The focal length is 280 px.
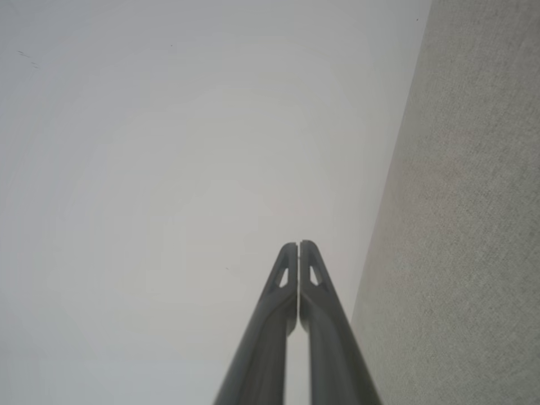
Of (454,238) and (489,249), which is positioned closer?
(489,249)

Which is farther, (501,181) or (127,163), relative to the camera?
(127,163)

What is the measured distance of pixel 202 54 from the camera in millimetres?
429

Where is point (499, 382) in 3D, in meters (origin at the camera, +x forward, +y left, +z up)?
(0.157, -0.143, -0.113)

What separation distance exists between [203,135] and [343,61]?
26.2cm

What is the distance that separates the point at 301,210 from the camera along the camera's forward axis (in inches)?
21.40

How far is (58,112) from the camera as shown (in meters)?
0.459

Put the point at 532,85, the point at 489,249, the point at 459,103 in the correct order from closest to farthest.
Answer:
the point at 532,85 → the point at 489,249 → the point at 459,103

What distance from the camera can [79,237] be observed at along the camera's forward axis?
56.3cm

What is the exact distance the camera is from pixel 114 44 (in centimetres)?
41.9

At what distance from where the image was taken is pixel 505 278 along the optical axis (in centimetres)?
15.3

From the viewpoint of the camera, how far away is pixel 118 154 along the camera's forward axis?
48.8 centimetres

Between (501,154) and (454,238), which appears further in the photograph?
(454,238)

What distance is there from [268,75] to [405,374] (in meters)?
0.450

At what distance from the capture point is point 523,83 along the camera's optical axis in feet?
0.467

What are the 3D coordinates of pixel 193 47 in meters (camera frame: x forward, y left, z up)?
(0.424, 0.114, 0.233)

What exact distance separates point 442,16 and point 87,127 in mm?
513

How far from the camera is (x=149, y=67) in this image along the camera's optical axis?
0.433 meters

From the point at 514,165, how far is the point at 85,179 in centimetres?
58.9

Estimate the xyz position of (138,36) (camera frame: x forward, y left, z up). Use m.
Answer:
(0.416, 0.192, 0.244)

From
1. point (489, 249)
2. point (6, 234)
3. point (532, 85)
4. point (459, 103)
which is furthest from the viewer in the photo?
point (6, 234)

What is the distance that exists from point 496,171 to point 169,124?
44.8cm

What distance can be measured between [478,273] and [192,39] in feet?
1.498
